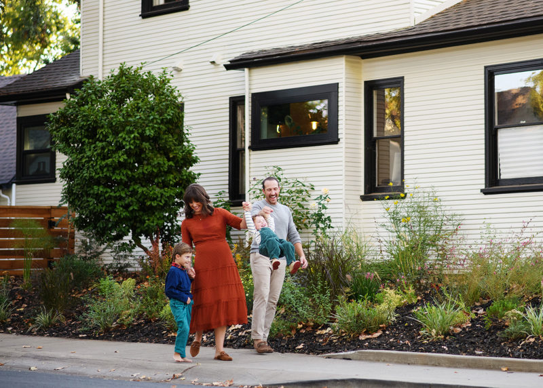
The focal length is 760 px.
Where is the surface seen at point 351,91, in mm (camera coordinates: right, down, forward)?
(1421, -1817, 13477)

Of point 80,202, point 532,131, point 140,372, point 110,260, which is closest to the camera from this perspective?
point 140,372

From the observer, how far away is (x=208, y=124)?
1584cm

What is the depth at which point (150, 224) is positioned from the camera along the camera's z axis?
13.7m

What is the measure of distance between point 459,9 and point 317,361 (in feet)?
25.5

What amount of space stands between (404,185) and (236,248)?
3.14m

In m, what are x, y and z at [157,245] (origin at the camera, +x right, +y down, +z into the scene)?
(-2.06, 0.92, 13.72)

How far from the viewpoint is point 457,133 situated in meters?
12.6

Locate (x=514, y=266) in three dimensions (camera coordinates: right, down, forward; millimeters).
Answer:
(3186, 949, 10016)

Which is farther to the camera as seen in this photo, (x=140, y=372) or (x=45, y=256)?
(x=45, y=256)

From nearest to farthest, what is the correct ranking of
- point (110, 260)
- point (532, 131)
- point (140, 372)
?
point (140, 372) < point (532, 131) < point (110, 260)

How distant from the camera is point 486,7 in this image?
12961 millimetres

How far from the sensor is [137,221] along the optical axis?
1394 centimetres

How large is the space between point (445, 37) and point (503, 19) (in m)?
0.96

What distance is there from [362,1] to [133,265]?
703 cm

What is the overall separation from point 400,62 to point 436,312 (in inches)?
224

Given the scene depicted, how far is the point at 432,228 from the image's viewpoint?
1221 cm

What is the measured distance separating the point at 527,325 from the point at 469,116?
16.0 feet

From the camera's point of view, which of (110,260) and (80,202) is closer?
(80,202)

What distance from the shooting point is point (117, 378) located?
803cm

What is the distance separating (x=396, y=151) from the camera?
13.3 m

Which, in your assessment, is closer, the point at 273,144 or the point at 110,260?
the point at 273,144

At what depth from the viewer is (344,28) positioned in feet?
46.1
